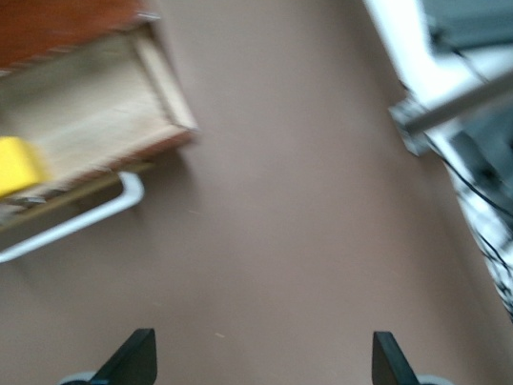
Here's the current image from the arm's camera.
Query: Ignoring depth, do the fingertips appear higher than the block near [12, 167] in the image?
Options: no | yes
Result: no
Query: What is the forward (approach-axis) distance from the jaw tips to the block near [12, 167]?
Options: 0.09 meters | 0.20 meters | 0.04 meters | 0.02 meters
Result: 0.20 meters
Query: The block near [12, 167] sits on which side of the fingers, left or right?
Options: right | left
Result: left
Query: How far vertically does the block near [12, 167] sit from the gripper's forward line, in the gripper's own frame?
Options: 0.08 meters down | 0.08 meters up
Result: 0.08 meters up
